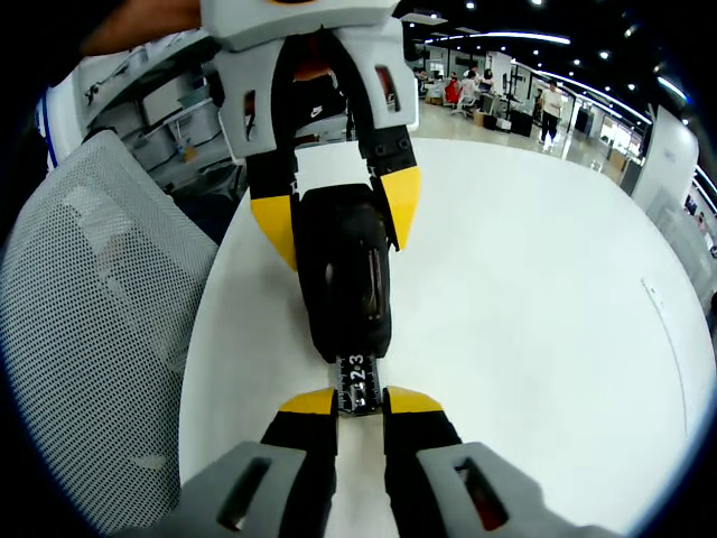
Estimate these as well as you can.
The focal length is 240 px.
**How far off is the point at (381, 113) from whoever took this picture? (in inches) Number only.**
3.7

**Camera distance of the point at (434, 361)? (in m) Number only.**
0.140

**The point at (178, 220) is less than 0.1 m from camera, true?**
No.

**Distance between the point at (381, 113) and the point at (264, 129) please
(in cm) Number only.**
5.6

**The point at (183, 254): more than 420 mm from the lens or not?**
No.

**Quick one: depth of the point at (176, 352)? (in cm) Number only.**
15.7

